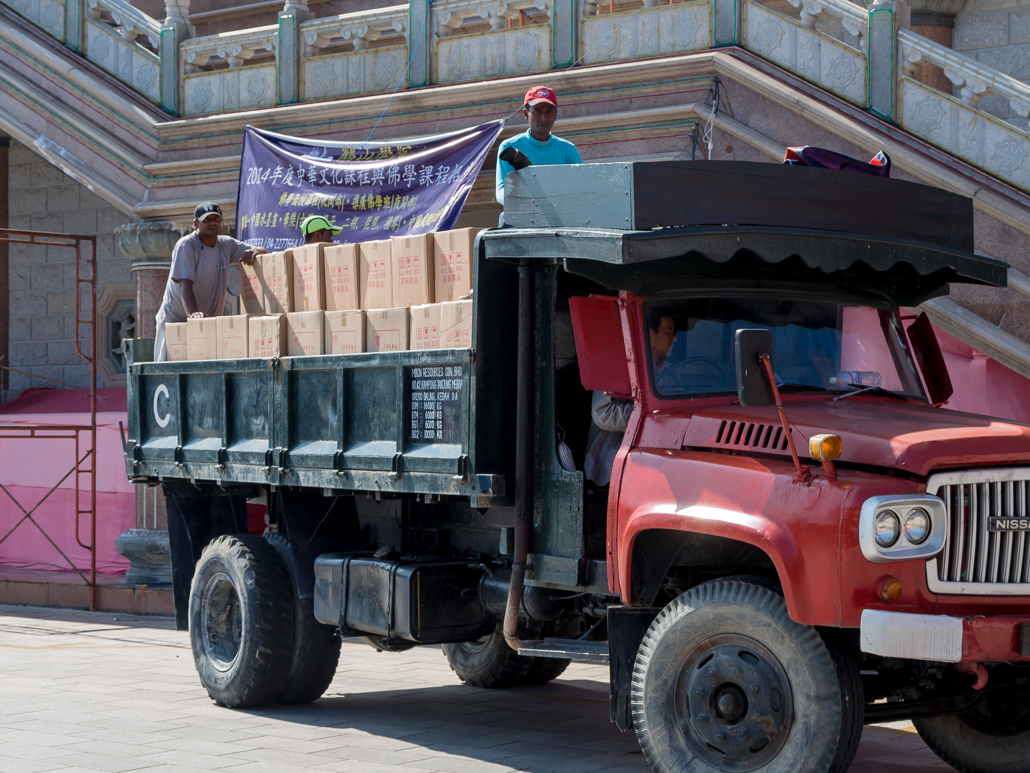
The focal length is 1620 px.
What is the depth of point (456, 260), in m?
8.562
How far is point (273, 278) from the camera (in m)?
10.008
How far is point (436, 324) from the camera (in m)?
8.461
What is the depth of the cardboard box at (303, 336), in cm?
954.7
